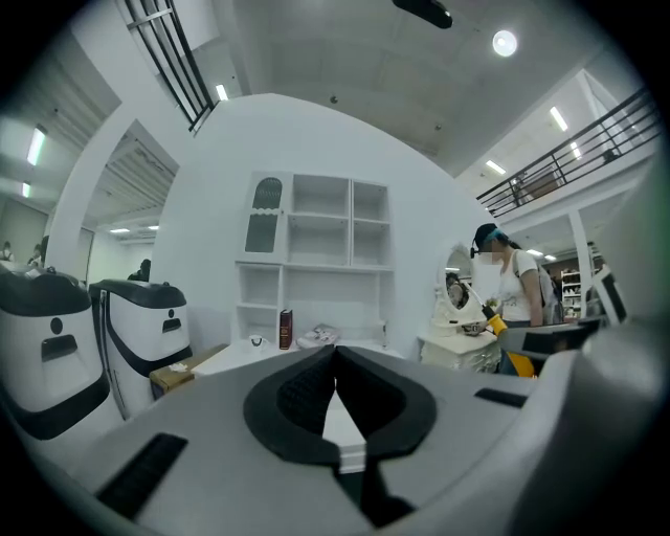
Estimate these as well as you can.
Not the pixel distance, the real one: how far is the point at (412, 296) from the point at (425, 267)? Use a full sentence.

The distance of the point at (412, 296) from the point at (425, 267) is about 0.29 metres.

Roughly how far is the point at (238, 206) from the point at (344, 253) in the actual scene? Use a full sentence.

As the crow flies, the point at (238, 206) to the point at (344, 253) is 1.03 metres.

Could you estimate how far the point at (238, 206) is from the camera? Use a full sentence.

The point at (238, 206) lies at roughly 1.22 metres from the camera.

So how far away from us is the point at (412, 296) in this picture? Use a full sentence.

The distance between the camera and the point at (412, 296) comes out to 1.24 metres.

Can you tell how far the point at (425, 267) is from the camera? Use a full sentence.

The picture puts the point at (425, 267) at a depth of 1.29 metres.

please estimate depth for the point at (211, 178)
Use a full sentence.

The point at (211, 178) has a depth from the camera of 1.25 metres.

